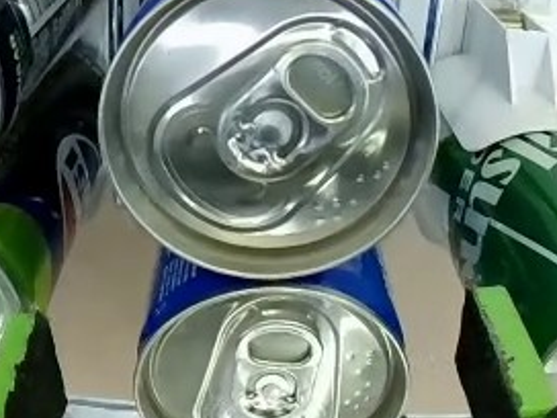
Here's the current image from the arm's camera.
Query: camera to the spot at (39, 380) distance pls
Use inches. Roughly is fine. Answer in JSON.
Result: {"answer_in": 5}
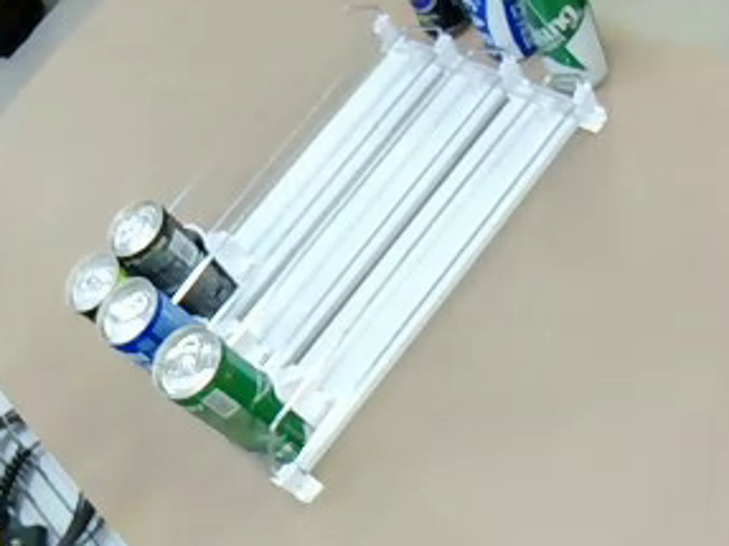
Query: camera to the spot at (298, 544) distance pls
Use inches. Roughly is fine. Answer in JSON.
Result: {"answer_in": 25}
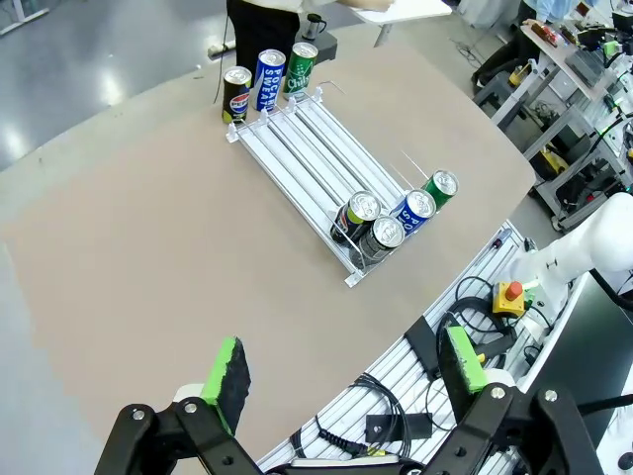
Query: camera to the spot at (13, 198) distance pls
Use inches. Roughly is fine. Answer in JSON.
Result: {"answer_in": 51}
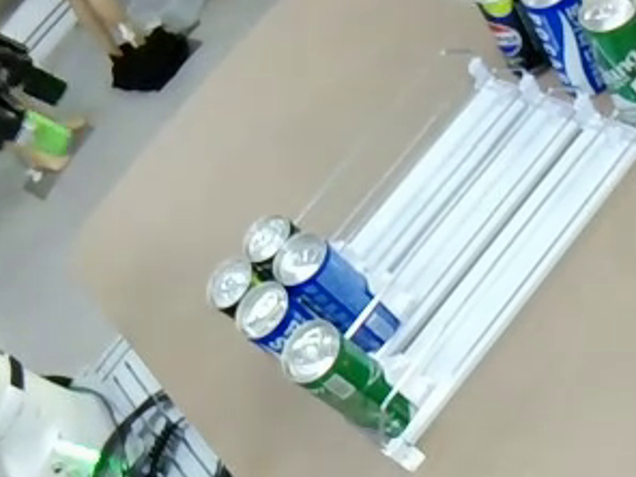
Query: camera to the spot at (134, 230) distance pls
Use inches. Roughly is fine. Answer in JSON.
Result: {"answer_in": 43}
